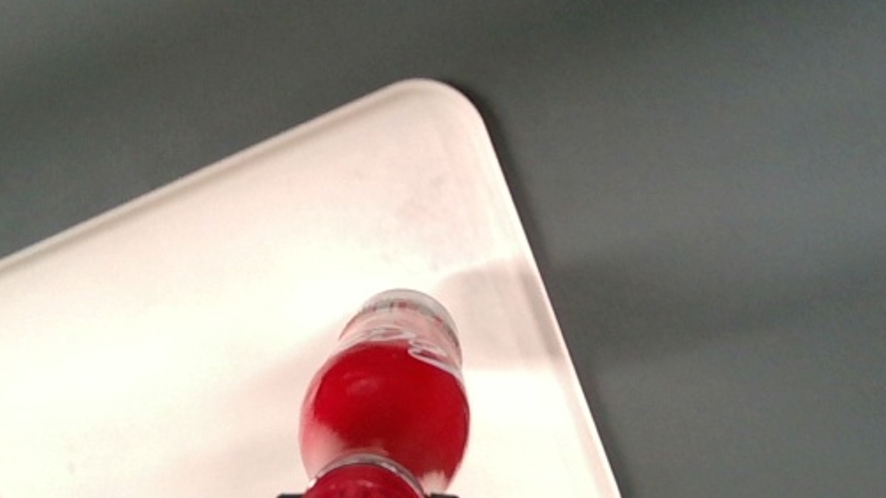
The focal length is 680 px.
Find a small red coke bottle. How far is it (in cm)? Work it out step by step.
Pixel: (385, 414)
Endpoints: (301, 431), (448, 480)
Span in pixels = √((448 − 301)² + (480 − 431)²) = 155 px
Physical span ≈ 4.4 cm
Distance from the camera = focal length × physical span ÷ span in pixels = 680 × 4.4 ÷ 155 = 19.3 cm
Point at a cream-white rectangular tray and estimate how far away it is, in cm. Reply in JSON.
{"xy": [106, 380], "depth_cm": 39.7}
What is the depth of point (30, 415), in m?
0.41
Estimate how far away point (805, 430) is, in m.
0.34
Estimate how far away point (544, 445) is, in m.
0.36
